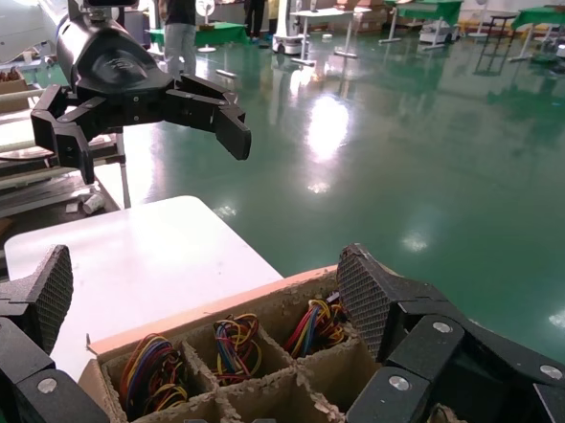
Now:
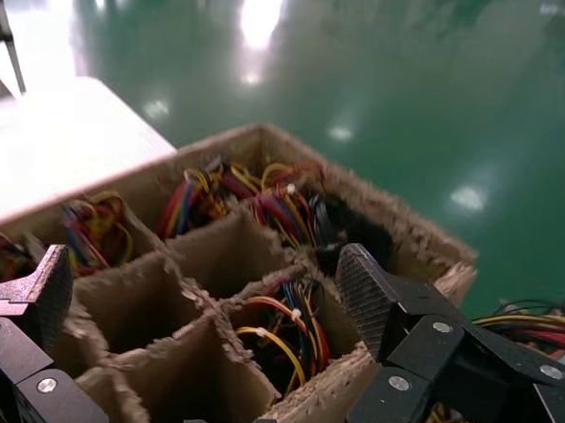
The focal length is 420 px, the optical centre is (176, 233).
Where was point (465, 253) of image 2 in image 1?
out of view
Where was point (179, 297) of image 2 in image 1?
[311, 408]
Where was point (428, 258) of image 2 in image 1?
hidden
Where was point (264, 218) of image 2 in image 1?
hidden
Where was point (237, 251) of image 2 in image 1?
[352, 370]
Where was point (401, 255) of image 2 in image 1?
hidden
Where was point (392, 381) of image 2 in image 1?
on the gripper
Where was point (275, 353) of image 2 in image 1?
out of view
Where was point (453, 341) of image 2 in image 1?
on the gripper
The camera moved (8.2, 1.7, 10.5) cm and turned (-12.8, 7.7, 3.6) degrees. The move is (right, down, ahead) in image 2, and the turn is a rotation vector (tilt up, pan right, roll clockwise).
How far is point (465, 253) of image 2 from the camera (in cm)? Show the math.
Same point in image 1: out of view, so can't triangulate
Depth ≈ 34.7 cm
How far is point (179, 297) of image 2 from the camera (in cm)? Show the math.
Same point in image 1: (311, 408)
Lens distortion: small
Without the rotation = (311, 408) rotated by (12.8, -7.7, -3.6) degrees = (251, 296)
Parallax in x = 251 − 179 = 72 px
Pixels from centre = 251 − 176 = 75 px
Depth = (focal length × move right − pixels from centre × move ahead) / parallax = (420 × 8.2 − 75 × 10.5) / 72 = (3444 − 787.5) / 72 = 2656.5 / 72 = 36.9 cm
